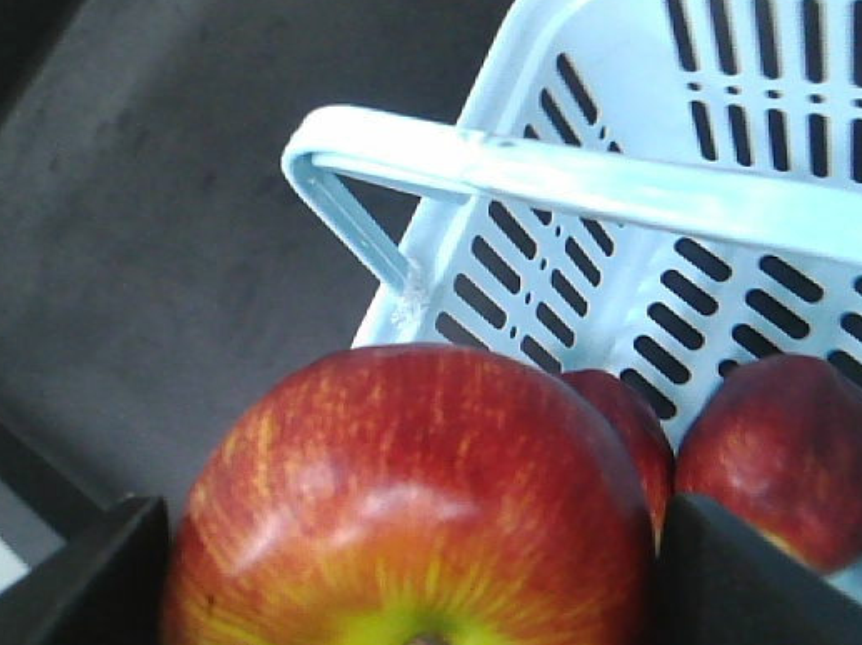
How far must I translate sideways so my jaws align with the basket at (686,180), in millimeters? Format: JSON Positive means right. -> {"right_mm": 49}
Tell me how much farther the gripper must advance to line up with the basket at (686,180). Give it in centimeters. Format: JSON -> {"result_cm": 4.6}
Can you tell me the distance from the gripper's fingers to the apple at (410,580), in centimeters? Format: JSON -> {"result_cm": 2.7}
